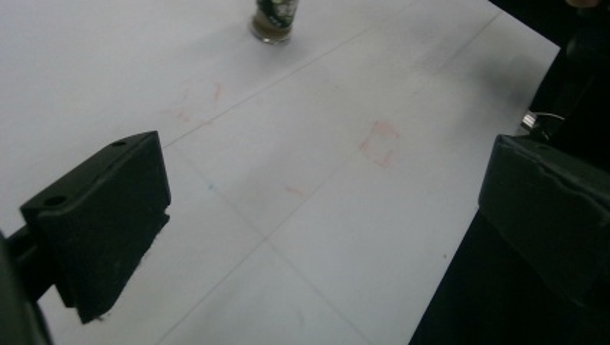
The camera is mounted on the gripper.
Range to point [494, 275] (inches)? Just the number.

9.2

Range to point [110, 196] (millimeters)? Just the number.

63

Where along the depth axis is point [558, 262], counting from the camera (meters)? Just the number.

0.061

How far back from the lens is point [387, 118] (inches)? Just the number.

11.5

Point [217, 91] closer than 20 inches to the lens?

yes

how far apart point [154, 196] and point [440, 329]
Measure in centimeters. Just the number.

20.0

